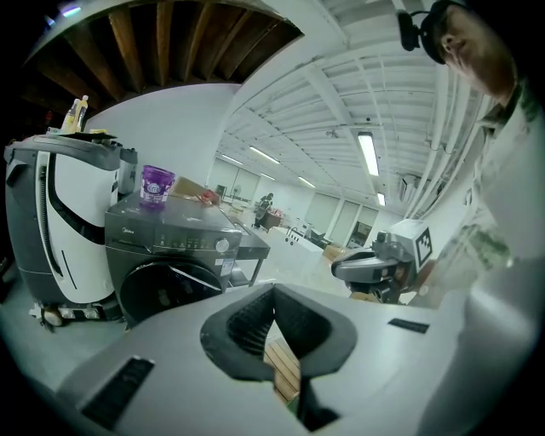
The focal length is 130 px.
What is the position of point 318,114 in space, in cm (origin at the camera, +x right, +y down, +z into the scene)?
(81.4, -181.8, 176.3)

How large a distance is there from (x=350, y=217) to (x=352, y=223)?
11.17 inches

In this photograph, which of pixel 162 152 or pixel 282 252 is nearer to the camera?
pixel 162 152

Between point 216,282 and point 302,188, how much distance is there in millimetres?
5493

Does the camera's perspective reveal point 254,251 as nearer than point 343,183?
Yes

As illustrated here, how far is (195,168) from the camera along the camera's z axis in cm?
166.2

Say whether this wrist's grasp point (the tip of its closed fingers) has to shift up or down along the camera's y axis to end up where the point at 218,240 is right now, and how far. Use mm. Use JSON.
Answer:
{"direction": "down", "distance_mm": 44}

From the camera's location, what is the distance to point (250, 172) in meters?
5.485

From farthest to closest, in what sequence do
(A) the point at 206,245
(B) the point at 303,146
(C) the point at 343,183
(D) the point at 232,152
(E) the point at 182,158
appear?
(D) the point at 232,152, (C) the point at 343,183, (B) the point at 303,146, (E) the point at 182,158, (A) the point at 206,245

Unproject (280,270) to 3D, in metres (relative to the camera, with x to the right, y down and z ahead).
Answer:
(0.203, 1.131, 2.757)

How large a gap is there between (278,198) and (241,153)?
2.565 m

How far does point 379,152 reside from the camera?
6.354ft

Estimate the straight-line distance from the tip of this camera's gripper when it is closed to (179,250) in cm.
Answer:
54.9

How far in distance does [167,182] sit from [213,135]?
157.9 cm

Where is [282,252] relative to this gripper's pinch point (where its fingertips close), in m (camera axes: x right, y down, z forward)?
(0.280, 0.817, 3.250)

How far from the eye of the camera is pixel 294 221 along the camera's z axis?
549.3 centimetres

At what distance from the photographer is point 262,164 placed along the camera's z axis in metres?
5.378

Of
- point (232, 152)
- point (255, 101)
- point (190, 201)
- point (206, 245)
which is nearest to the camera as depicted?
point (206, 245)

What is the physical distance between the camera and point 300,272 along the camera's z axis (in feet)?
9.405

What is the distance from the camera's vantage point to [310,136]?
2.564 m

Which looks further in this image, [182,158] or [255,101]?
[255,101]

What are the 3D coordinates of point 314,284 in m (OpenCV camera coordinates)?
(0.940, 1.416, 2.546)

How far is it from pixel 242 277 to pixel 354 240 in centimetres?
511.4

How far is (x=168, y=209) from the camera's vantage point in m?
0.555

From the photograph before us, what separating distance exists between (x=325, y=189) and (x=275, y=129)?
3483 millimetres

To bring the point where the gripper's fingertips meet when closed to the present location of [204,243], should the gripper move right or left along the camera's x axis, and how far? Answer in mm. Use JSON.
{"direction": "left", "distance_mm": 311}

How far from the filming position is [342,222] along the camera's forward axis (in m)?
5.209
